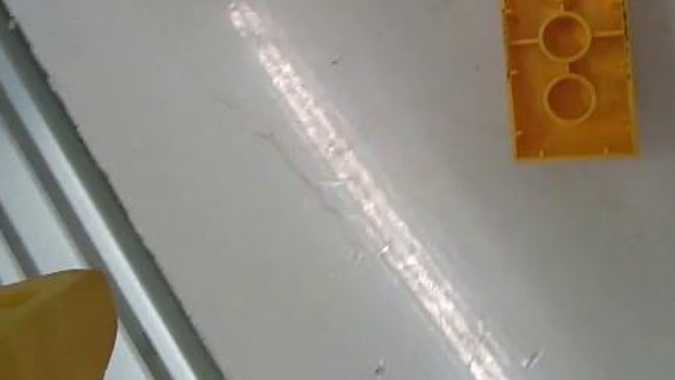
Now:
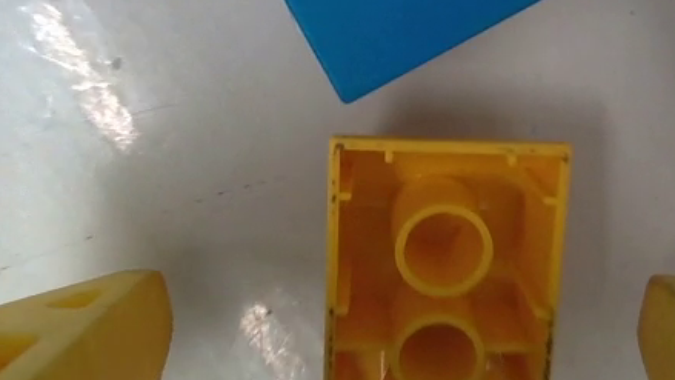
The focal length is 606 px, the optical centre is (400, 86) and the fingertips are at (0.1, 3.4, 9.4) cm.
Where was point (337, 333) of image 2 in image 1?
[507, 26]
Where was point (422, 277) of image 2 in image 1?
out of view
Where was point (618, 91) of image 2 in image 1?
out of view
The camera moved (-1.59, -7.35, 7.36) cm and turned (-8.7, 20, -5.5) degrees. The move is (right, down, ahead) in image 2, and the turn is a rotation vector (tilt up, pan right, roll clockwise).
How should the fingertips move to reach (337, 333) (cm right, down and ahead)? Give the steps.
Same point in image 1: (507, 26)
Lens distortion: small
With the camera's turn undone = (507, 26) rotated by (8.7, -20, 5.5) degrees = (303, -69)
Parallax in y = -69 − 333 = -402 px
Pixels from centre = -69 − 86 = -155 px
Depth = (focal length × move down − pixels from centre × move ahead) ÷ parallax = (606 × (-7.35) − (-155) × 7.36) ÷ (-402) = (-4454.1 − (-1140.8)) ÷ (-402) = -3313.3 ÷ (-402) = 8.2 cm
Right of the camera = (x − centre x) × depth ÷ focal length = (337 − 400) × 8.2 ÷ 606 = -0.9 cm
Down from the camera = (y − centre y) × depth ÷ focal length = (333 − 86) × 8.2 ÷ 606 = 3.3 cm
From the fingertips = (right, down, depth) − fingertips = (-0.9, 3.3, 8.2) − (0.1, 3.4, 9.4) = (-1.0, -0.1, -1.2) cm
Between the fingers? yes
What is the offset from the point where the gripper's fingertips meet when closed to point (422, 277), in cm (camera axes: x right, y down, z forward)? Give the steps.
Same point in image 1: out of view, so can't triangulate
Estimated depth ≈ 8.2 cm
Right of the camera = (x − centre x) × depth ÷ focal length = (422 − 400) × 8.2 ÷ 606 = 0.3 cm
Down from the camera = (y − centre y) × depth ÷ focal length = (277 − 86) × 8.2 ÷ 606 = 2.6 cm
From the fingertips = (right, down, depth) − fingertips = (0.3, 2.6, 8.2) − (0.1, 3.4, 9.4) = (0.2, -0.8, -1.2) cm
Between the fingers? maybe
